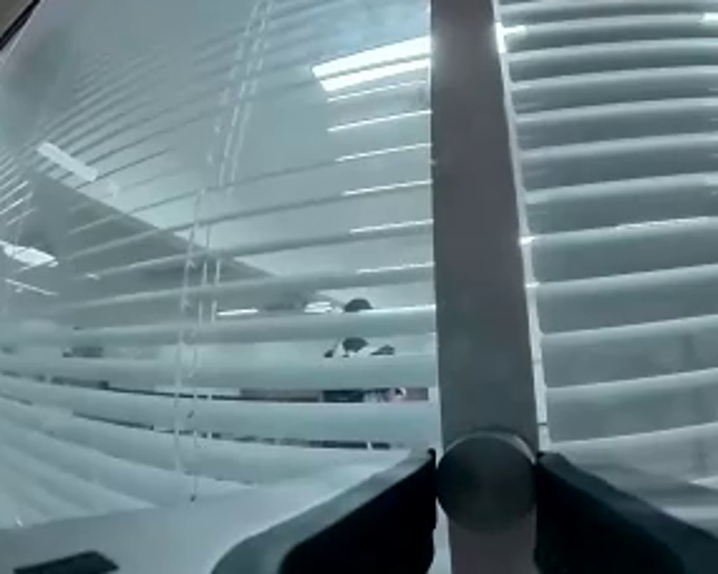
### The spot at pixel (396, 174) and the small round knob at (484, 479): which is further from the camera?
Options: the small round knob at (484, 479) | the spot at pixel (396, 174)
the spot at pixel (396, 174)

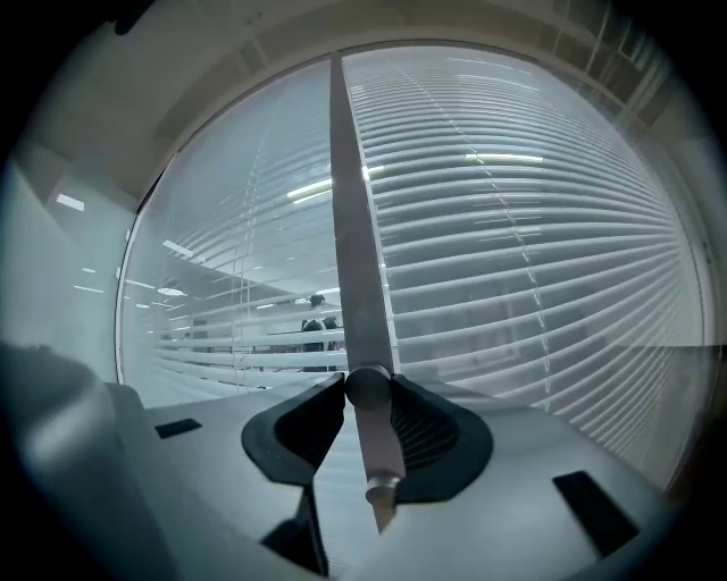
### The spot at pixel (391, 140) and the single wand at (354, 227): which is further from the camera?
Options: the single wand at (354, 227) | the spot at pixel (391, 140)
the spot at pixel (391, 140)

